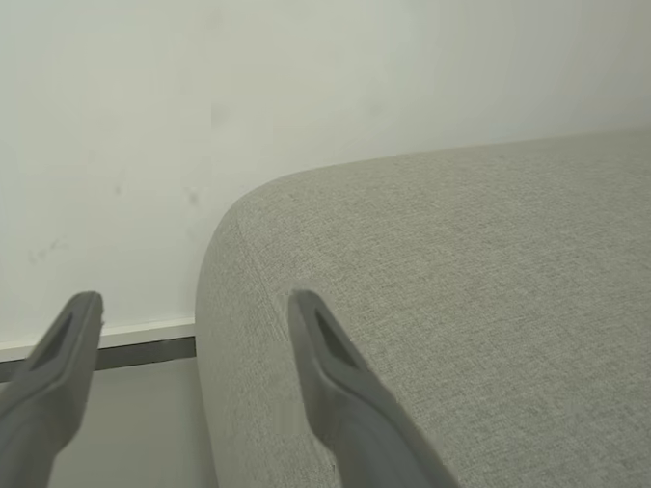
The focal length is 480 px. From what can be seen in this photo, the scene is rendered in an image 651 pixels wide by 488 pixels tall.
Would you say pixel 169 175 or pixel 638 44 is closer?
pixel 169 175

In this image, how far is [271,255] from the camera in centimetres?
30.8

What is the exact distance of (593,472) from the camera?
6.68 inches

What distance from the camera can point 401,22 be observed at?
20.59 inches

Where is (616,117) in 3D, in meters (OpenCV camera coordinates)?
(0.351, -0.153, 0.675)

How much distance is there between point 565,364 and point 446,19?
1.417 ft

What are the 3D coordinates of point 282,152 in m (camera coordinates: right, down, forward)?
(-0.050, -0.103, 0.541)

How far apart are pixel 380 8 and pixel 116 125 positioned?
0.953ft

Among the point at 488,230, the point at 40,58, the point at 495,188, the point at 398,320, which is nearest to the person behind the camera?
the point at 398,320

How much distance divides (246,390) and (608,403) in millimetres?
163

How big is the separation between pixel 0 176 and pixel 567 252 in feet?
1.634

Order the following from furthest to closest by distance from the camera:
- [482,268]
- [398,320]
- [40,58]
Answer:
[40,58] → [482,268] → [398,320]

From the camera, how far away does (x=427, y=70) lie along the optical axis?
1.830ft

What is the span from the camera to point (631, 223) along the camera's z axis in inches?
12.12

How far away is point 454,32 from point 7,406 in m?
0.572

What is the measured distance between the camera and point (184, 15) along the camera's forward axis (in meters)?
0.443

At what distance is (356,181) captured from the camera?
37.1cm

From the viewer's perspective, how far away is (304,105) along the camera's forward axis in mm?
525

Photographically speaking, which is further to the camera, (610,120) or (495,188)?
(610,120)

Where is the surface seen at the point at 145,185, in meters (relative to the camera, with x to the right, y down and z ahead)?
(-0.200, -0.068, 0.500)

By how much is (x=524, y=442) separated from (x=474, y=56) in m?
0.483

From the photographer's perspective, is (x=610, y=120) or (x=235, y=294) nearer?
(x=235, y=294)

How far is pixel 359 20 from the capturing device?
19.95 inches
